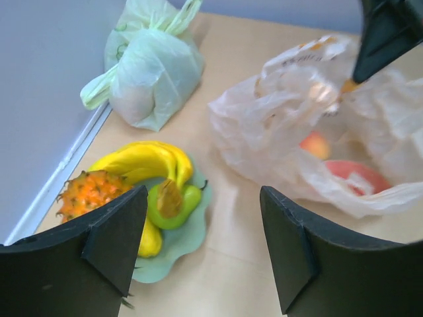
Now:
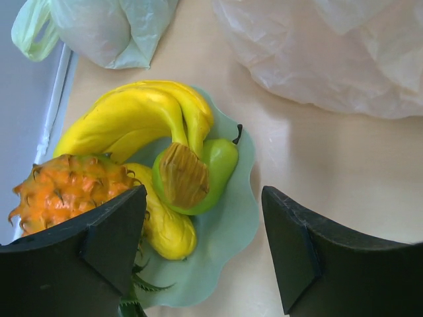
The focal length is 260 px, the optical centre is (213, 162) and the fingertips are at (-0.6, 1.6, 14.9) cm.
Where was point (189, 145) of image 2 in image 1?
[176, 182]
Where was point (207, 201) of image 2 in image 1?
[176, 220]
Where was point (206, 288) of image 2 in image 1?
[161, 274]
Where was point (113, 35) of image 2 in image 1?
[143, 108]
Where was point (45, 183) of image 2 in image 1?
[90, 182]
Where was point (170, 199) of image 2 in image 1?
[158, 208]
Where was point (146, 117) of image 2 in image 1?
[154, 162]
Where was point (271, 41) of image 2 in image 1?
[234, 140]
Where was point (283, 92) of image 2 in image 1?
[236, 169]
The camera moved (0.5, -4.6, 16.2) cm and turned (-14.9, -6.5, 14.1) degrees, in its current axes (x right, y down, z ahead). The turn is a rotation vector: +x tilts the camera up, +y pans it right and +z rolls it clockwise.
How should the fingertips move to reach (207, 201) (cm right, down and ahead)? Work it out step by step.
In image 1: (176, 220)
Lens distortion: small
With the camera's turn undone = (176, 220) rotated by (14.9, 6.5, -14.1) degrees = (213, 155)
Disparity in y = 155 - 201 = -46 px
Pixels from centre = 155 - 162 = -7 px
Depth = (focal length × move down - pixels from centre × move ahead) / disparity = (260 × (-4.6) - (-7) × 16.2) / (-46) = (-1196 - (-113.4)) / (-46) = -1082.6 / (-46) = 23.5 cm
Right of the camera = (x - centre x) × depth / focal length = (207 - 213) × 23.5 / 260 = -0.5 cm
Down from the camera = (y - centre y) × depth / focal length = (201 - 162) × 23.5 / 260 = 3.5 cm
Offset = (right, down, depth) - fingertips = (-0.5, 3.5, 23.5) - (-0.6, 1.6, 14.9) = (0.1, 1.9, 8.6) cm
Between the fingers? no
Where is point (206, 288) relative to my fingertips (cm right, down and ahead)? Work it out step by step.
In image 1: (161, 274)
Lens distortion: small
With the camera's turn undone = (161, 274) rotated by (14.9, 6.5, -14.1) degrees = (212, 205)
Disparity in y = 205 - 288 = -83 px
Pixels from centre = 205 - 162 = 43 px
Depth = (focal length × move down - pixels from centre × move ahead) / disparity = (260 × (-4.6) - 43 × 16.2) / (-83) = (-1196 - 696.6) / (-83) = -1892.6 / (-83) = 22.8 cm
Right of the camera = (x - centre x) × depth / focal length = (206 - 213) × 22.8 / 260 = -0.6 cm
Down from the camera = (y - centre y) × depth / focal length = (288 - 162) × 22.8 / 260 = 11.0 cm
Offset = (right, down, depth) - fingertips = (-0.6, 11.0, 22.8) - (-0.6, 1.6, 14.9) = (0.0, 9.4, 7.9) cm
Between the fingers? no
